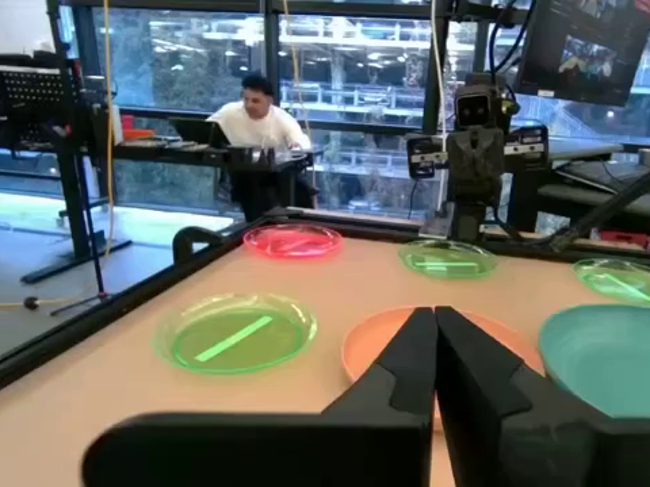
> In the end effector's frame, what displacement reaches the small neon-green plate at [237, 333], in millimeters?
left by 173 mm, then down by 189 mm, then forward by 309 mm
